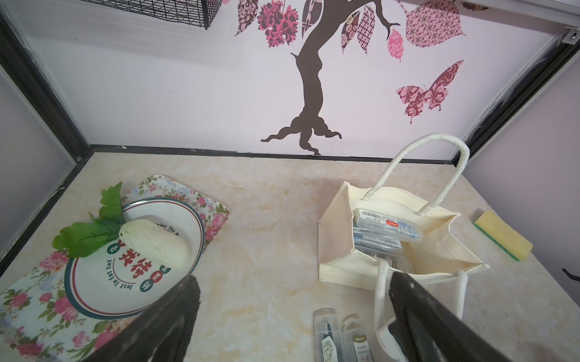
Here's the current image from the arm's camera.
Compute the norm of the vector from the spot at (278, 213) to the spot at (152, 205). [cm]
I get 25.9 centimeters.
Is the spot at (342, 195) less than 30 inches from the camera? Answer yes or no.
yes
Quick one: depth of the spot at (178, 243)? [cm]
34.5 centimeters from the camera.
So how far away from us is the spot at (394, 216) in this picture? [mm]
The spot at (394, 216) sits about 411 millimeters away.
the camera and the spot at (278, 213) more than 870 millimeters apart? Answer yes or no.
no
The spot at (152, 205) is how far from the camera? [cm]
Maybe 40.7 centimeters.
